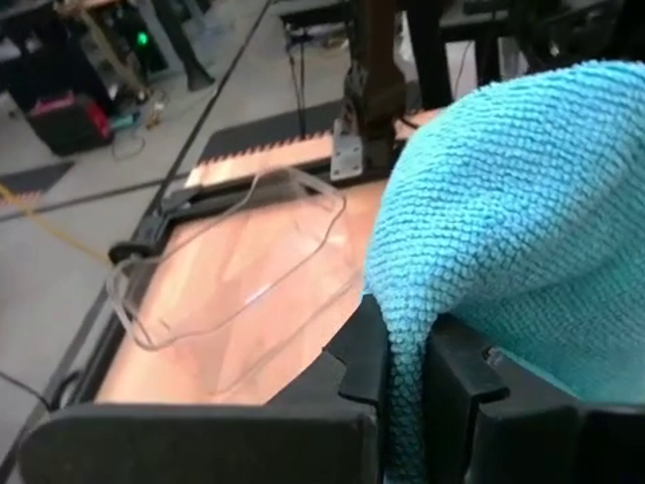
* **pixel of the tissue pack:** no tissue pack visible
* **farther of point x=104, y=137 and point x=169, y=229:** point x=104, y=137
* **range to point x=367, y=102:** 565 mm
* **the blue towel at x=540, y=230 depth estimate:** 82 mm
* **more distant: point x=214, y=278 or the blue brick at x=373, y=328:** no blue brick in view
